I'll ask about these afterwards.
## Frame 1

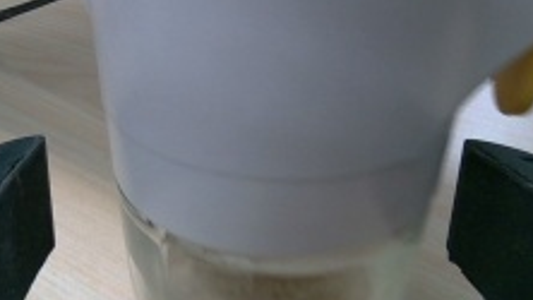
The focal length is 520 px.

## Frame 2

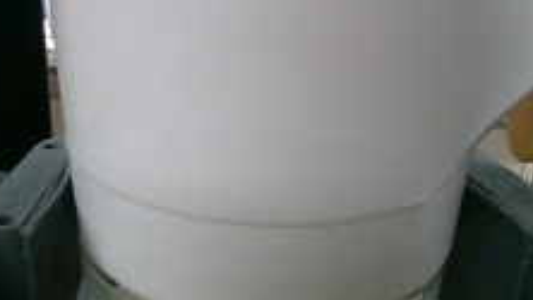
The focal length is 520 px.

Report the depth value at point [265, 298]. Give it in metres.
That's 0.060 metres.
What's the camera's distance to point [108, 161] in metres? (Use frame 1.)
About 0.208 metres from the camera.
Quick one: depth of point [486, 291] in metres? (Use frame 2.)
Its depth is about 0.082 metres.
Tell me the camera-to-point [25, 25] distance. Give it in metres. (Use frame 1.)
It's about 0.324 metres away.
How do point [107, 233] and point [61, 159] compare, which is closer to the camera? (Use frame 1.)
Point [107, 233], it seems.
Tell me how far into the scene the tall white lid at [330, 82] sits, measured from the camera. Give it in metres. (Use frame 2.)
Around 0.049 metres.
